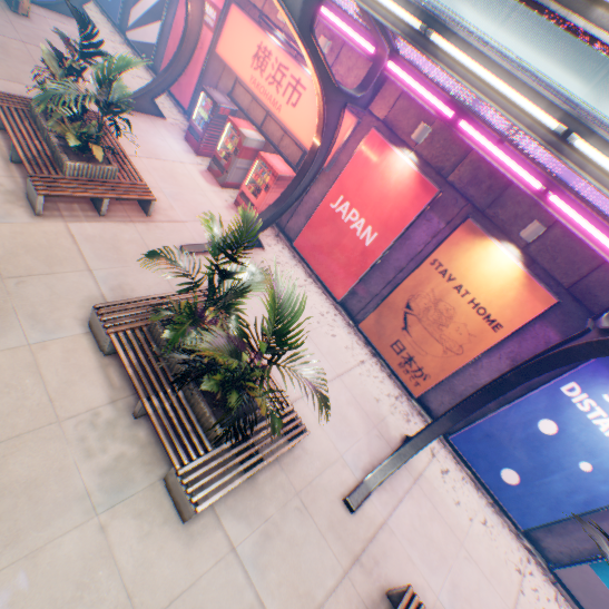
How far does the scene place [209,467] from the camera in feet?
18.3

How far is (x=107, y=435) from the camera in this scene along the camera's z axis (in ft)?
18.5

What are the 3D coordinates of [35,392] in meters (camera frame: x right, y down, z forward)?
(-4.23, 1.37, 5.47)

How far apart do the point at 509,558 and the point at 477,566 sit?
127 centimetres

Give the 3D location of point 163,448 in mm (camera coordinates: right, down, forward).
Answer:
(-2399, 2421, 5981)

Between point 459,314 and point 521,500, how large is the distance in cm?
475

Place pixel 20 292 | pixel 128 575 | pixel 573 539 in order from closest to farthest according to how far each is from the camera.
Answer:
pixel 128 575, pixel 20 292, pixel 573 539

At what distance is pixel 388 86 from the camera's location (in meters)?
9.28

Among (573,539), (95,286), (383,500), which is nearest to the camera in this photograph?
(95,286)

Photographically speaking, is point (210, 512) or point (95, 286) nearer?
point (210, 512)

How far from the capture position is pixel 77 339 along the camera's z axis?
6366 mm

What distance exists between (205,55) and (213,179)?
16.4 feet

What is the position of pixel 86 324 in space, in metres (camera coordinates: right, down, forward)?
(-4.14, 0.37, 6.63)

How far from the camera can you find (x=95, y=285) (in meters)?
7.28

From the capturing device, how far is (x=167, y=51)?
14.6m

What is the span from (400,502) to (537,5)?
8.49 m

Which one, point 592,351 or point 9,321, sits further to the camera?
point 9,321

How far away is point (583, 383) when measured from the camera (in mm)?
7723

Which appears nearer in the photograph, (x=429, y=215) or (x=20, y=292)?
(x=20, y=292)

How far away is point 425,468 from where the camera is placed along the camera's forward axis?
904 centimetres

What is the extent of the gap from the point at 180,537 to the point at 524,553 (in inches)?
335

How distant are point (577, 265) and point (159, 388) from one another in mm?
8509

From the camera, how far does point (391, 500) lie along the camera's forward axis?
25.7 ft
